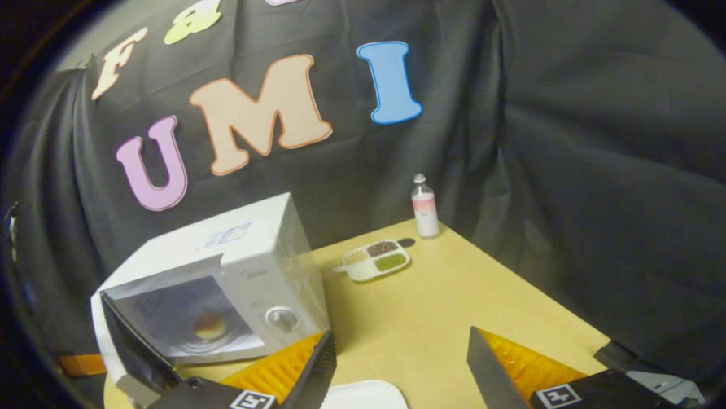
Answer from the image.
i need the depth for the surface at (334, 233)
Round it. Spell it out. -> seventy-seven centimetres
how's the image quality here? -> bright enough but a bit soft, with dark fisheye corners
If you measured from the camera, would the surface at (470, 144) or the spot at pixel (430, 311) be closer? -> the spot at pixel (430, 311)
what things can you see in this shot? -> there's a white microwave with something round inside, a bottle, a divided tray of food, part of a white plate or tray, colourful letters on a black curtain, and the gripper's fingers, all around a yellowish table.
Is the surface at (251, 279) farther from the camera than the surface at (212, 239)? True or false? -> false
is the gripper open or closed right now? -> it's open, with a wide gap between the two fingers.
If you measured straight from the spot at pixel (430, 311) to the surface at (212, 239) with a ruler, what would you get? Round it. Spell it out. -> forty centimetres
